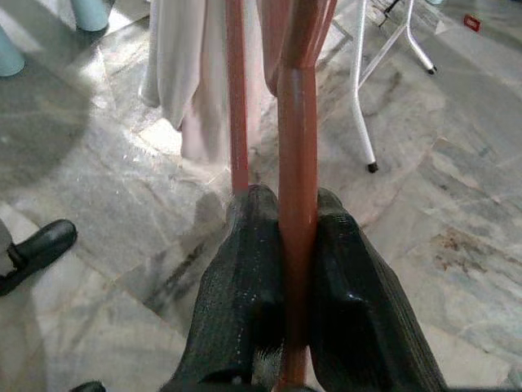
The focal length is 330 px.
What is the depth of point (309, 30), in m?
0.062
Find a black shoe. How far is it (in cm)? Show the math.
Position in the image: (37, 246)
Edges: (23, 240), (43, 268)
Span in pixels = sqrt((43 - 23)**2 + (268 - 240)**2) = 34 px
True span ~ 6.6 cm
Distance from the camera = focal length * true span / span in pixels = 330 * 6.6 / 34 = 64.1 cm
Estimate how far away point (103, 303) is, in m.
0.673
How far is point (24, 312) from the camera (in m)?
0.640
